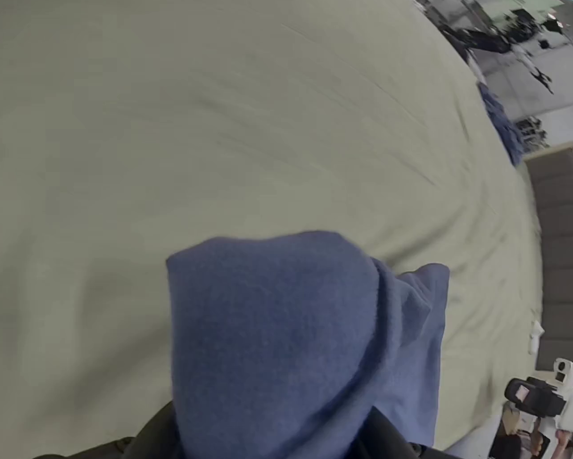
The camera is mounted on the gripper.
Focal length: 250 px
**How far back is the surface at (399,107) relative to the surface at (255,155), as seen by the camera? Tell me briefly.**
The difference in camera distance, the surface at (399,107) minus the surface at (255,155), is 8.1cm.

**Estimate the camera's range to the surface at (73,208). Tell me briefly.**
The camera is separated from the surface at (73,208) by 10.3cm.

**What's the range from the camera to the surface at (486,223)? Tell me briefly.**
In camera coordinates, the surface at (486,223) has a depth of 32.1cm.

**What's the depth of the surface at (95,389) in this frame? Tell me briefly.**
The surface at (95,389) lies at roughly 9.6cm from the camera.

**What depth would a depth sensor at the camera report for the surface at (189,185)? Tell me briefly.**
The surface at (189,185) has a depth from the camera of 13.9cm.

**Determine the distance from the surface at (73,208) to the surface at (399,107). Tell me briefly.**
Measured point to point, the surface at (73,208) and the surface at (399,107) are 29.2cm apart.

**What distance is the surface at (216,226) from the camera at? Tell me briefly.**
In camera coordinates, the surface at (216,226) has a depth of 14.1cm.

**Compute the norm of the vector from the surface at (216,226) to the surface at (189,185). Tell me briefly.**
Going straight from the surface at (216,226) to the surface at (189,185) covers 2.9cm.

